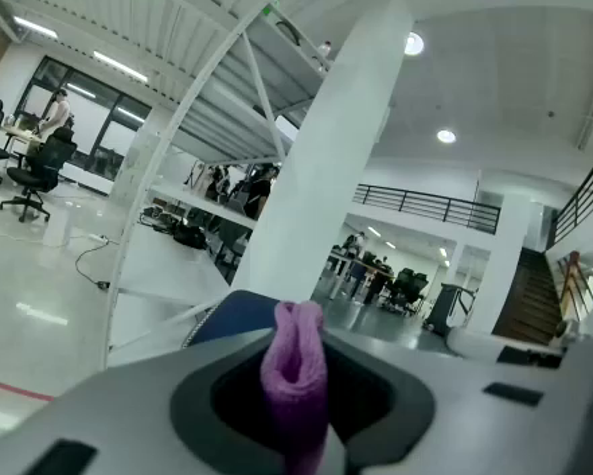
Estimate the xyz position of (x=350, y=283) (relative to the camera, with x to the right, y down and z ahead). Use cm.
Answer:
(110.2, 94.7, 405.2)

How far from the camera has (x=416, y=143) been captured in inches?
227.63

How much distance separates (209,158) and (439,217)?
19.596ft

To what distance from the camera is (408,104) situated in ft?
14.543

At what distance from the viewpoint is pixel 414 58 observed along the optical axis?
301.4cm

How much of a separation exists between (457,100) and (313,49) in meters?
5.175

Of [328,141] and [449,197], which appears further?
[449,197]

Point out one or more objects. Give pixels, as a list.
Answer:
- black collar [207,412]

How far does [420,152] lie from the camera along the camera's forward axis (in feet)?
19.736

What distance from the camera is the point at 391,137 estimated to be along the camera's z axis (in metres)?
6.096

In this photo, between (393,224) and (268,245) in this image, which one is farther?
(393,224)

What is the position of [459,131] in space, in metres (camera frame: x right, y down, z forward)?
(4.547, -2.932, 4.328)

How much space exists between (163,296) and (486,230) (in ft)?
21.160

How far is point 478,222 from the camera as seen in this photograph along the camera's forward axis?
4.267m

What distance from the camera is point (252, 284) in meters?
0.712

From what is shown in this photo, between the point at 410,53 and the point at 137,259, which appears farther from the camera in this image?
the point at 410,53

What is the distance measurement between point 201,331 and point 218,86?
83.1 centimetres

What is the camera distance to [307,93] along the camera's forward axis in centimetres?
105.4
